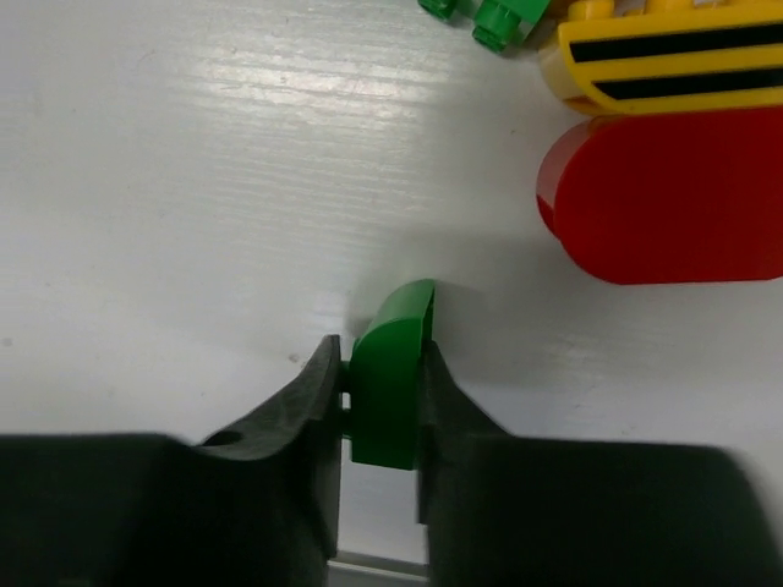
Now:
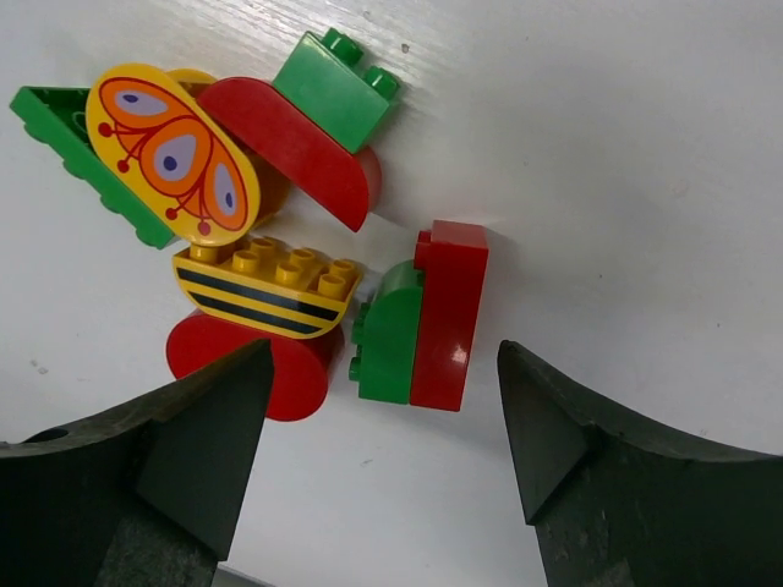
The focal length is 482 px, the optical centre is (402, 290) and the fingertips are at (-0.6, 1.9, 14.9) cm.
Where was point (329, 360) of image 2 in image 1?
out of view
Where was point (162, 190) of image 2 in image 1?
out of view
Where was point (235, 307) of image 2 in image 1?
[682, 82]
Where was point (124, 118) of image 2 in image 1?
out of view
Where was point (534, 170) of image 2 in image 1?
out of view
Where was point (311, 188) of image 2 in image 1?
out of view
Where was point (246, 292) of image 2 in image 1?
[695, 44]
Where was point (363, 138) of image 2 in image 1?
out of view
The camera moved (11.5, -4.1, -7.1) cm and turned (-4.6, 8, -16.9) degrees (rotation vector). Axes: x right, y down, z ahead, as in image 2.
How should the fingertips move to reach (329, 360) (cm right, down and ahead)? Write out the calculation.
Match in image 1: out of view, so can't triangulate
Depth ≈ 18.2 cm
Right of the camera = (x − centre x) × depth ÷ focal length = (329 − 402) × 18.2 ÷ 482 = -2.8 cm
Down from the camera = (y − centre y) × depth ÷ focal length = (360 − 290) × 18.2 ÷ 482 = 2.6 cm
From the fingertips = (right, down, depth) − fingertips = (-2.8, 2.6, 18.2) − (-0.6, 1.9, 14.9) = (-2.2, 0.7, 3.3) cm
If I closed now, would that point be between the fingertips? no
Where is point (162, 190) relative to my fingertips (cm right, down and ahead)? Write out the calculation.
Match in image 1: out of view, so can't triangulate
Depth ≈ 15.6 cm
Right of the camera = (x − centre x) × depth ÷ focal length = (162 − 402) × 15.6 ÷ 482 = -7.8 cm
Down from the camera = (y − centre y) × depth ÷ focal length = (190 − 290) × 15.6 ÷ 482 = -3.2 cm
From the fingertips = (right, down, depth) − fingertips = (-7.8, -3.2, 15.6) − (-0.6, 1.9, 14.9) = (-7.2, -5.1, 0.7) cm
If I closed now, would that point be between the fingertips? no
